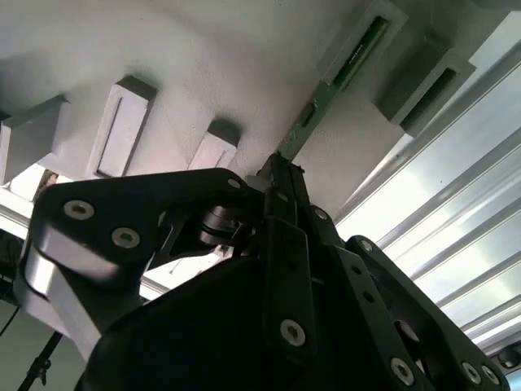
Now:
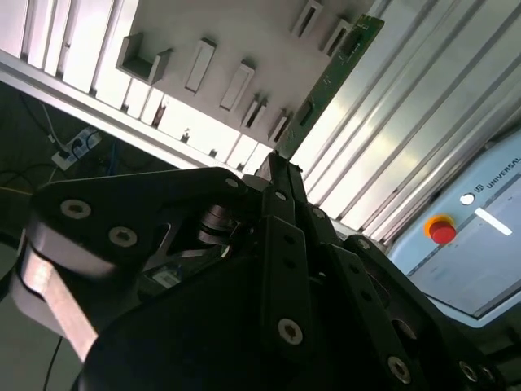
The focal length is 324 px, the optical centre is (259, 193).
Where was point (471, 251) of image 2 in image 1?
out of view
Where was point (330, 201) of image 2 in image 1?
hidden
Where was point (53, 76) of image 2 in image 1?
out of view
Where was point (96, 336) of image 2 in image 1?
on the gripper
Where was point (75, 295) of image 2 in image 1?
on the gripper
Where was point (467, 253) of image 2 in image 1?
out of view
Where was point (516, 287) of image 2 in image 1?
out of view
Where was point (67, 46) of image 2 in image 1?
out of view
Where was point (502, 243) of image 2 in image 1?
out of view
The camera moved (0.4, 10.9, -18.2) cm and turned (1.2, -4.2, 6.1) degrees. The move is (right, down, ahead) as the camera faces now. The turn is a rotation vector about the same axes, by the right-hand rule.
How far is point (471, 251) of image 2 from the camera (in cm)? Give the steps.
In image 1: out of view, so can't triangulate
Estimated depth ≈ 44.2 cm
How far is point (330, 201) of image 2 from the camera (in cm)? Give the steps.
In image 1: hidden, so can't triangulate
Estimated depth ≈ 44.6 cm
